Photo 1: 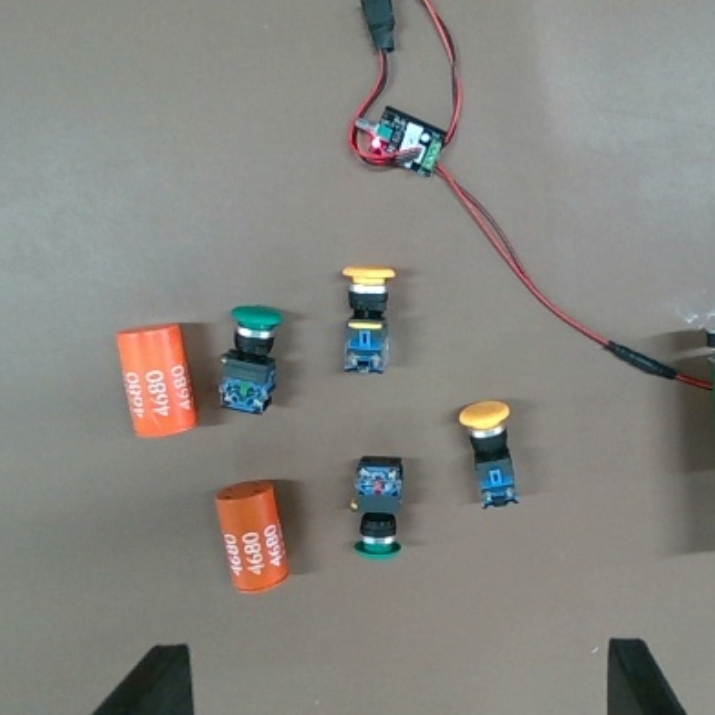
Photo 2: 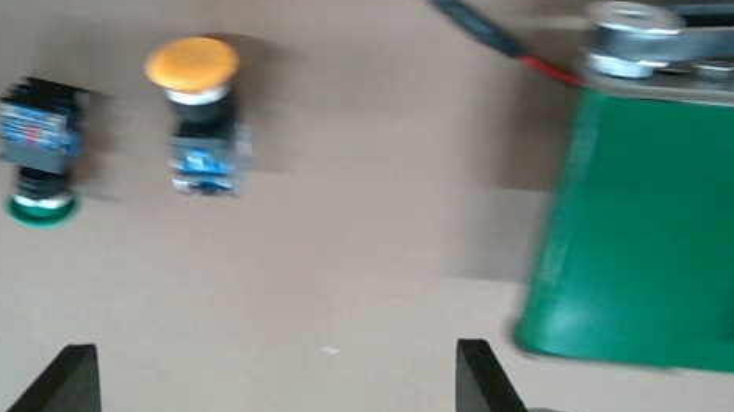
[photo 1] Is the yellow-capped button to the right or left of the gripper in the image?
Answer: Right
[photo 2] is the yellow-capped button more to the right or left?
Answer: Left
